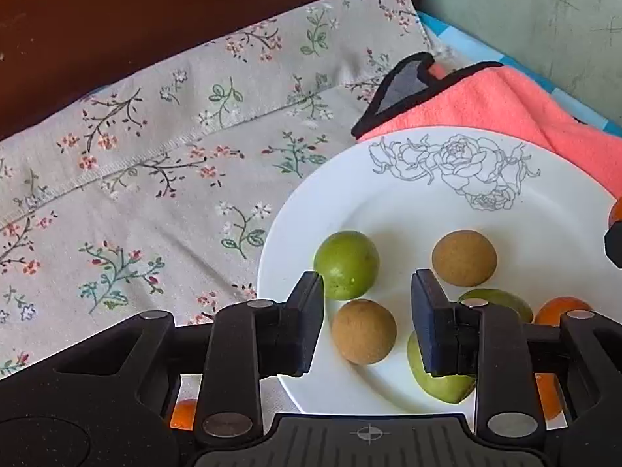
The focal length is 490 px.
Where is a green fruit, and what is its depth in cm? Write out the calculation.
Pixel: (346, 264)
Opposite edges: (333, 234), (361, 295)
Size in the image = sqrt((361 - 333)^2 + (295 - 234)^2) = 67 px
Real size: about 3.0 cm
Distance from the camera = focal length * real size / size in the image = 490 * 3.0 / 67 = 21.9 cm
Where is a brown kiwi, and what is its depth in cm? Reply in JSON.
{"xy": [363, 332], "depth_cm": 18.7}
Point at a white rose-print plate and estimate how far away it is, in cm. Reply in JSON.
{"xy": [501, 209], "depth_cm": 26.2}
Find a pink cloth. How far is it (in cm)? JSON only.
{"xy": [501, 105], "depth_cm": 30.1}
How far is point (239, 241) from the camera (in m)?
0.241
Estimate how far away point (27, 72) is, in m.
0.244
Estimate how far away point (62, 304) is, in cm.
20.0
